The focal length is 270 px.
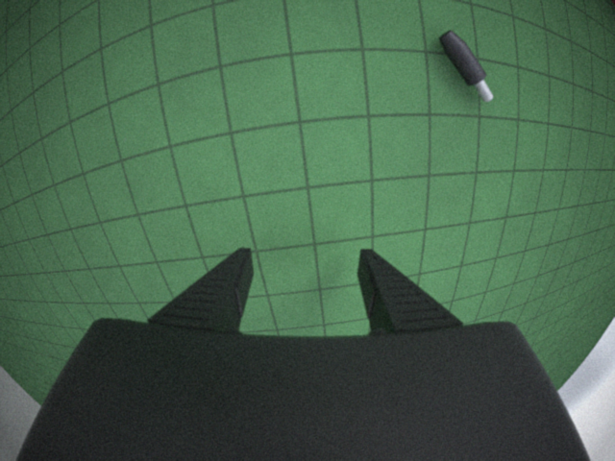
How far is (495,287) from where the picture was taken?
0.15m

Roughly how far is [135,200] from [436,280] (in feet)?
0.54

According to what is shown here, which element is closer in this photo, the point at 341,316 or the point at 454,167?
the point at 454,167

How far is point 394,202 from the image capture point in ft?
0.38

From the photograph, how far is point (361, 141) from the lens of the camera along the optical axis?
10.3 cm

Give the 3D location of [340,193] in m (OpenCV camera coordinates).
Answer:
(0.014, -0.016, 0.113)

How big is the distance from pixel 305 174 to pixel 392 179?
3.8 centimetres

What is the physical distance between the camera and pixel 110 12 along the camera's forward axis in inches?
2.60

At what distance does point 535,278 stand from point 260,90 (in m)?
0.22

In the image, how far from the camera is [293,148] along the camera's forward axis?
0.10 metres

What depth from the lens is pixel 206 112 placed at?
0.307 ft

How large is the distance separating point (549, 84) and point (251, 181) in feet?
0.54

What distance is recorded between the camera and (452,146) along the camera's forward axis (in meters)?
0.10

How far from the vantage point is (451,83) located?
9.1 centimetres

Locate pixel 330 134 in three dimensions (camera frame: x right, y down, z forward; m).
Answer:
(0.009, -0.038, 0.101)

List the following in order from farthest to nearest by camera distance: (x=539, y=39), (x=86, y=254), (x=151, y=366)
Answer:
(x=86, y=254), (x=539, y=39), (x=151, y=366)

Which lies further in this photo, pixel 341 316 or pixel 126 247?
pixel 341 316

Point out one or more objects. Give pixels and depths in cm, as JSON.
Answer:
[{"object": "plug", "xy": [465, 63], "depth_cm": 7.9}]
